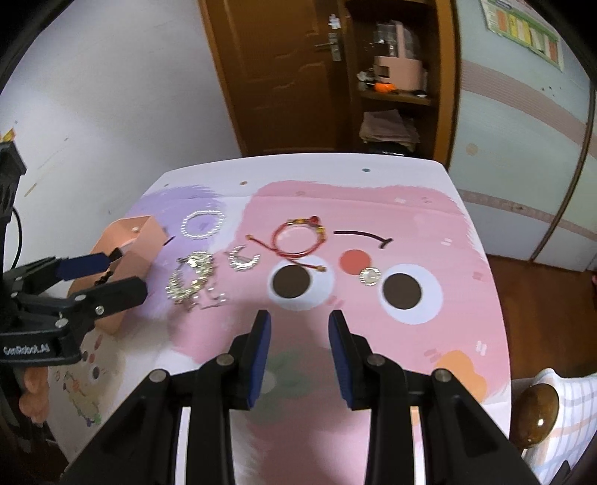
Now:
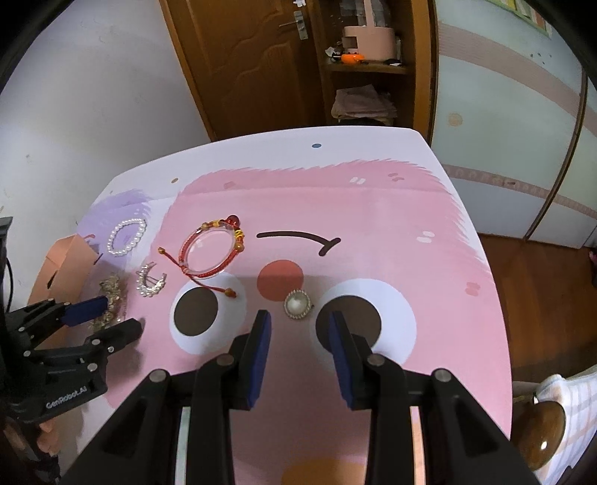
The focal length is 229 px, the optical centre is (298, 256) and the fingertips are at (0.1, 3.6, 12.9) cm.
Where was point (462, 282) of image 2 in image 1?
[471, 271]
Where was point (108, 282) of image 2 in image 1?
[198, 258]
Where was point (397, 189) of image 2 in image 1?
[428, 209]
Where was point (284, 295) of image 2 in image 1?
[359, 271]
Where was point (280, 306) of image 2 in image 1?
[357, 278]
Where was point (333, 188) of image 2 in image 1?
[383, 204]
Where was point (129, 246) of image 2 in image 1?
[211, 231]
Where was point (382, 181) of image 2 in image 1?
[417, 202]
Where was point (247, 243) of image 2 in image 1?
[328, 236]
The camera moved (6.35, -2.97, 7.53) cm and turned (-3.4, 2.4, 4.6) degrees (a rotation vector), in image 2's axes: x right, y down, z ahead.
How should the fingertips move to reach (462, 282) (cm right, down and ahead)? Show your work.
Same point in image 1: (471, 271)
Lens distortion: too large to triangulate
Estimated depth ~ 13.6 cm
Right of the camera ~ 12.1 cm
Down from the camera ~ 1.9 cm
From the fingertips = (right, down, depth) - fingertips = (12.1, 1.9, 13.6) - (0.1, 3.6, 12.9) = (12.0, -1.7, 0.7) cm
Between the fingers? no
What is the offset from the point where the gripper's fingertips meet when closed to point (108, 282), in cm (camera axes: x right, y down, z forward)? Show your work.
Same point in image 1: (198, 258)
Lens distortion: too large to triangulate
Estimated depth ~ 18.1 cm
Right of the camera ~ -20.5 cm
Down from the camera ~ 2.8 cm
From the fingertips = (right, down, depth) - fingertips = (-20.5, 2.8, 18.1) - (0.1, 3.6, 12.9) = (-20.6, -0.8, 5.2) cm
Between the fingers? no
